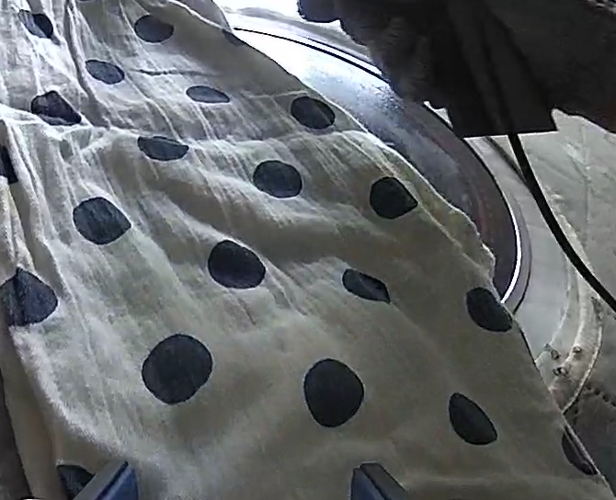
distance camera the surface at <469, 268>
25.5 centimetres.
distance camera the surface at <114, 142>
24.3 centimetres.
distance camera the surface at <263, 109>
29.5 centimetres.
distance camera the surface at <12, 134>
21.5 centimetres.
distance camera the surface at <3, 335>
16.8 centimetres.
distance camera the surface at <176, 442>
16.1 centimetres.
